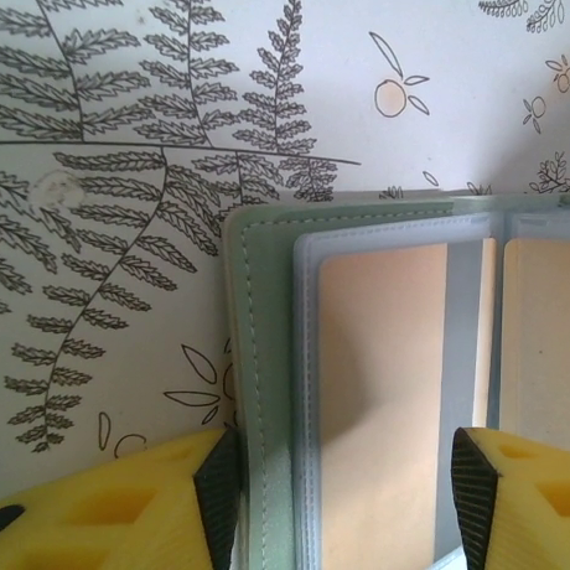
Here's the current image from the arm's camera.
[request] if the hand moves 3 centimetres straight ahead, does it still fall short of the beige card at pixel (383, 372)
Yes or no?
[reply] no
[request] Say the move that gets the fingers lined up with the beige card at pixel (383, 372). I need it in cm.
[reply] 0.8 centimetres right; 0.7 centimetres up
